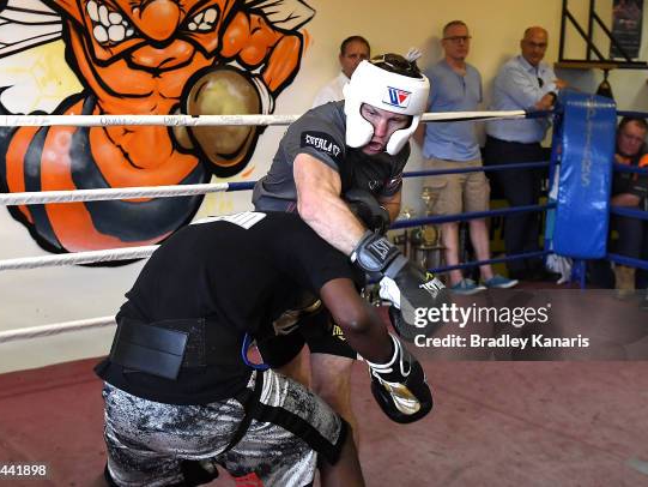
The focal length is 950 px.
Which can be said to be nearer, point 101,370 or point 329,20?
point 101,370

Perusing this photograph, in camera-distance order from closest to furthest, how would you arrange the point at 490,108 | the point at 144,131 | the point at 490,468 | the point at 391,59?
the point at 391,59 → the point at 490,468 → the point at 144,131 → the point at 490,108

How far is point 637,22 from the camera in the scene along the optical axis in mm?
7579

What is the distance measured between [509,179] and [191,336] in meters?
4.62

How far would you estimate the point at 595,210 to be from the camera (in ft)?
19.0

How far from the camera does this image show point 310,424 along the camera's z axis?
2.06m

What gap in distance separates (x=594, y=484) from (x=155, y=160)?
2.79 m

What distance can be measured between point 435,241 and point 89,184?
2.29 meters

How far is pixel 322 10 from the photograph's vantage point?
18.3 ft

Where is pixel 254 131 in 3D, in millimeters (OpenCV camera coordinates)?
(-388, -626, 5305)

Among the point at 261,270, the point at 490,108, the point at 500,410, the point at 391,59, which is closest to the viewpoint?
the point at 261,270

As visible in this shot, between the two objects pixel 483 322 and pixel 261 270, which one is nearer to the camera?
pixel 261 270

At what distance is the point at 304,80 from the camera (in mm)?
5529

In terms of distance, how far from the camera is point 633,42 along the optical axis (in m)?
7.58

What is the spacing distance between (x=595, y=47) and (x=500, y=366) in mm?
3646

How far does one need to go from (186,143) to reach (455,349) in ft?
5.84

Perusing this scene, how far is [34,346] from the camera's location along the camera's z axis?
4570 mm

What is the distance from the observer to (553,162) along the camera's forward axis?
590 cm

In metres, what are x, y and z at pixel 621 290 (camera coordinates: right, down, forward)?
(1.87, 0.30, 5.95)

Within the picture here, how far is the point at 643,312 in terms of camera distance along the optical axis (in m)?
5.66

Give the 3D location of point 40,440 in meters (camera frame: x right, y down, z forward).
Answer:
(-1.07, 0.74, 3.58)

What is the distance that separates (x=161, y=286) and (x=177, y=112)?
3.15 meters
